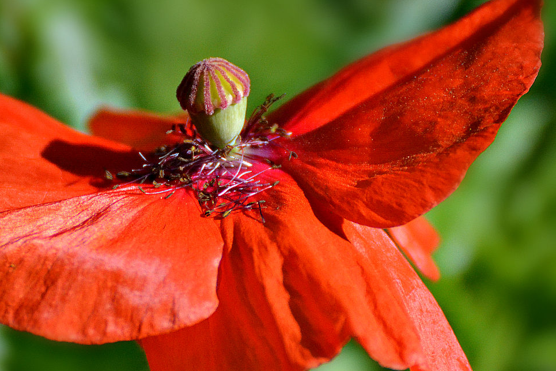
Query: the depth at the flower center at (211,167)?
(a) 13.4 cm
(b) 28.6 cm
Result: a
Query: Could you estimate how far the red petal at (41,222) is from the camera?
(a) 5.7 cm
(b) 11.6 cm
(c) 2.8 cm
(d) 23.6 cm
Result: b
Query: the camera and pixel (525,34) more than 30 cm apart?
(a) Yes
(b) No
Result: b
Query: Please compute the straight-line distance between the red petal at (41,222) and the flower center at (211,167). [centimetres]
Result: 2.8 cm.
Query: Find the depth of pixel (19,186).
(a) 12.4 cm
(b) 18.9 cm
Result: a
